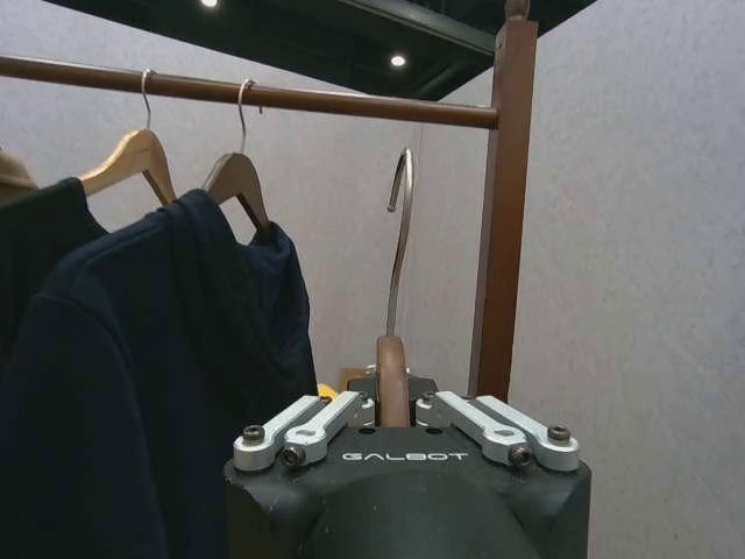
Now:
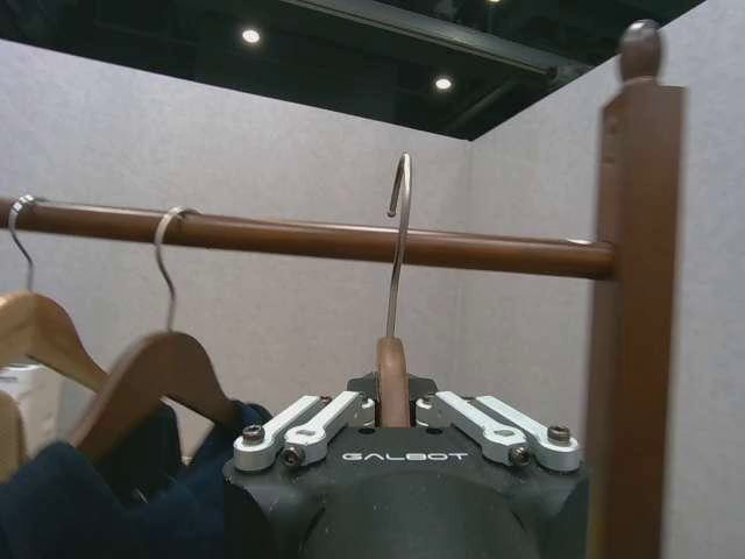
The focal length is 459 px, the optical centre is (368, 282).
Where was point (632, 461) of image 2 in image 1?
[504, 220]
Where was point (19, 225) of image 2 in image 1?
[145, 89]
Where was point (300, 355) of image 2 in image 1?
hidden
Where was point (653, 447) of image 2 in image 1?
[514, 212]
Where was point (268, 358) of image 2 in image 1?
hidden
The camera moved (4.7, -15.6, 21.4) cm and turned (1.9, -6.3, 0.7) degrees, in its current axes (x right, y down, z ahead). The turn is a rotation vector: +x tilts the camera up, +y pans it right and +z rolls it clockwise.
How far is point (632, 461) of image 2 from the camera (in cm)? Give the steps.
Match in image 1: (504, 220)
Lens distortion: small
With the camera's turn undone = (504, 220) rotated by (-1.9, 6.3, -0.7) degrees = (560, 231)
Parallax in y = 231 - 461 = -230 px
Pixels from centre = 231 - 282 = -51 px
Depth = (focal length * move down - pixels from centre * move ahead) / parallax = (459 * (-15.6) - (-51) * 21.4) / (-230) = (-7160.4 - (-1091.4)) / (-230) = -6069 / (-230) = 26.4 cm
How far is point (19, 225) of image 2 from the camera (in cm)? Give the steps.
Match in image 1: (145, 89)
Lens distortion: small
With the camera's turn undone = (145, 89) rotated by (-1.9, 6.3, -0.7) degrees = (205, 117)
Parallax in x = 205 - 19 = 186 px
Pixels from centre = 205 - 368 = -163 px
Depth = (focal length * move right - pixels from centre * move ahead) / parallax = (459 * 4.7 - (-163) * 21.4) / 186 = (2157.3 - (-3488.2)) / 186 = 5645.5 / 186 = 30.4 cm
